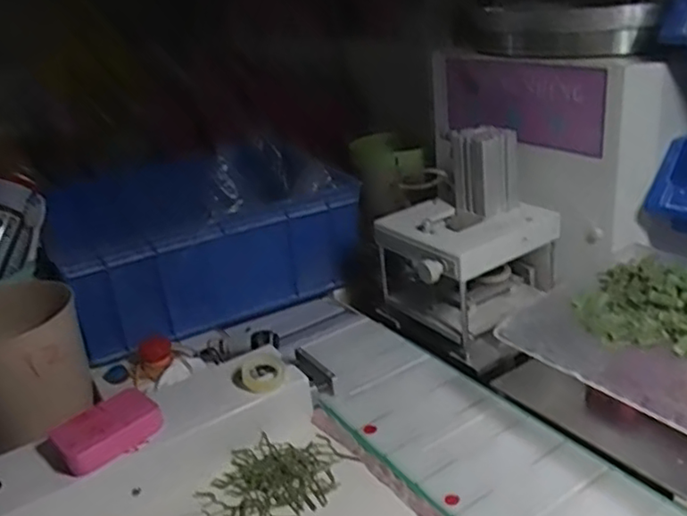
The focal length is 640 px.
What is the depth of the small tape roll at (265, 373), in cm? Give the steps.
Edges: (240, 372), (285, 372)
True size ≈ 3.8 cm
Size in pixels = 285 - 240 = 45 px
Depth = focal length · true size / size in pixels = 640 · 3.8 / 45 = 54.0 cm
